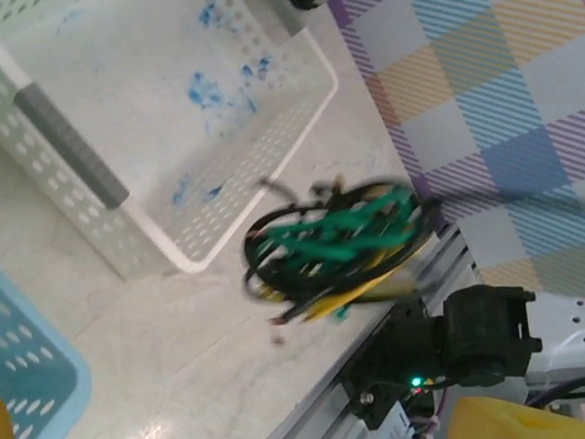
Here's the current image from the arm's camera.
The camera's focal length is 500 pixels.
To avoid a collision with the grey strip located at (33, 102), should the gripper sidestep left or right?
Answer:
Right
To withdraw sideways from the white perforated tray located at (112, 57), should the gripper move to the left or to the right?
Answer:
Right
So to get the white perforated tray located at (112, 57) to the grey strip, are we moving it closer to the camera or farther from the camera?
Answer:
Closer
